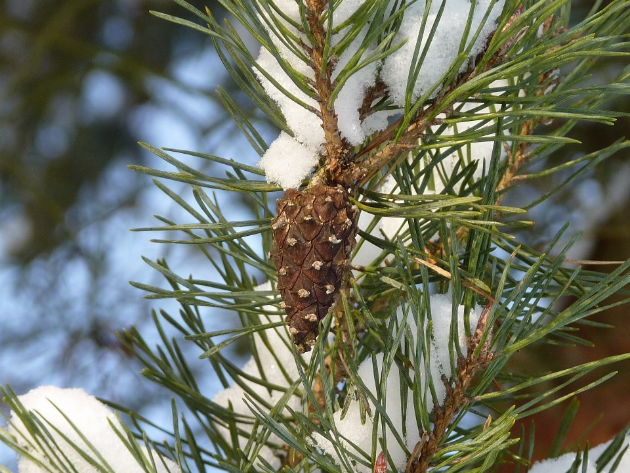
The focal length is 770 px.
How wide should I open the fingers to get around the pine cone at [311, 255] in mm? 21 millimetres
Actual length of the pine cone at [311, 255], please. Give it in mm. 47 millimetres
